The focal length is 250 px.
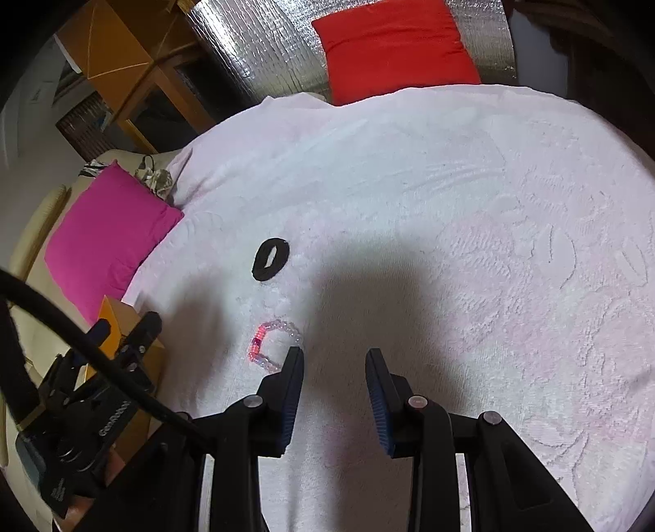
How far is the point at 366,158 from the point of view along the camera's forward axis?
281 millimetres

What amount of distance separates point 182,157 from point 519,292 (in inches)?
29.74

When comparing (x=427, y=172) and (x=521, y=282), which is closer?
(x=521, y=282)

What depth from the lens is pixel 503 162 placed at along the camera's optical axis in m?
0.19

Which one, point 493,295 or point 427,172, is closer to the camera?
point 493,295

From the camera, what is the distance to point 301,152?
14.84 inches

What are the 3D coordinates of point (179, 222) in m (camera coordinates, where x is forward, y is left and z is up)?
(0.488, 0.350, 0.151)

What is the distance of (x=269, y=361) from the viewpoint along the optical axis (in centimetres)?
19.3

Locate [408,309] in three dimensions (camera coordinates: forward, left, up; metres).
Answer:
(0.166, -0.053, -0.015)

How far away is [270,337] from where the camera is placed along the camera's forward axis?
205mm

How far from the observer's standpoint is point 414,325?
16.0 centimetres

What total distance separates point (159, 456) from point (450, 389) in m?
0.15

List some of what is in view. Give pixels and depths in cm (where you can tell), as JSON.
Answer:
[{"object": "black fabric ring", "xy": [270, 259]}, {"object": "open orange box", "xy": [116, 313], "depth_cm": 23.6}, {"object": "black cable", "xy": [82, 339]}]

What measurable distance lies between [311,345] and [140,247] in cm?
52.6

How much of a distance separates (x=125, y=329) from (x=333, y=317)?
0.774 feet

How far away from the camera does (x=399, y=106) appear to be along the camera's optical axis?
13.36 inches

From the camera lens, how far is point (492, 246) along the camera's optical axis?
0.16 meters

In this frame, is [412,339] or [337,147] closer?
[412,339]
